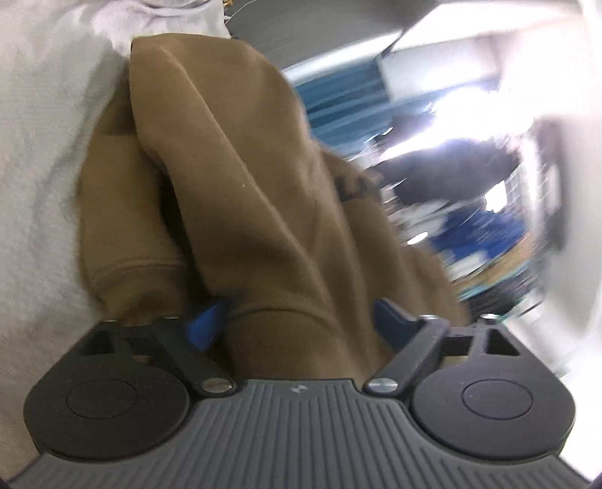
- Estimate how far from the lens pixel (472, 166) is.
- It's 49 inches away.
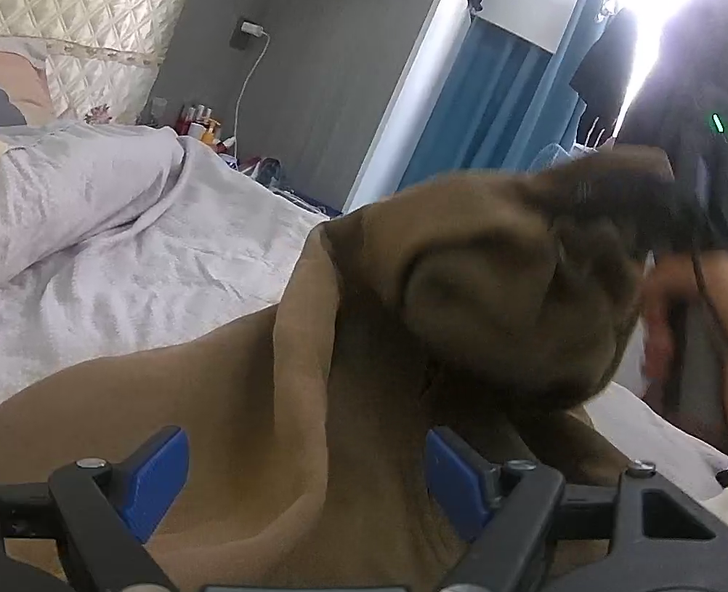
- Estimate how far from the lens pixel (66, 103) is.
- It's 35 inches away.
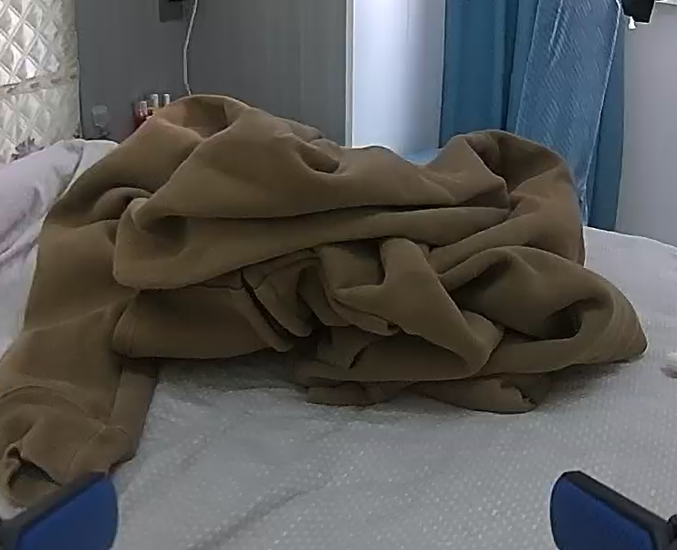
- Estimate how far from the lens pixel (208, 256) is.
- It's 18 inches away.
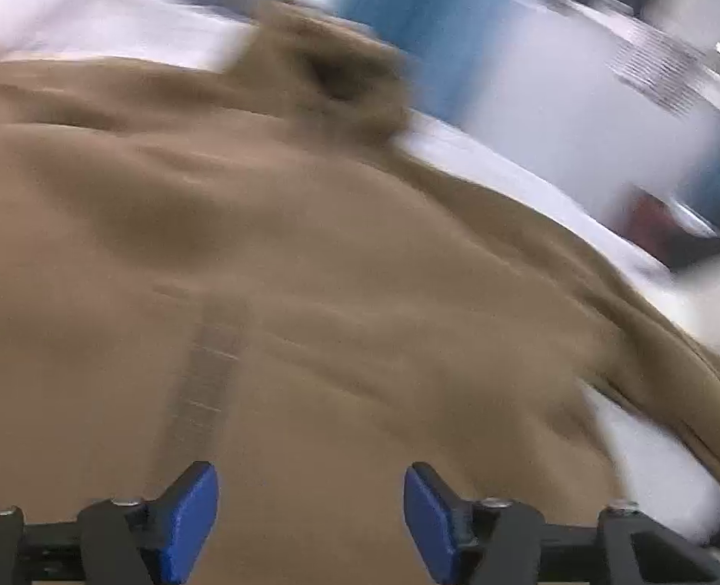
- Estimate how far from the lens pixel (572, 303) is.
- It's 19 inches away.
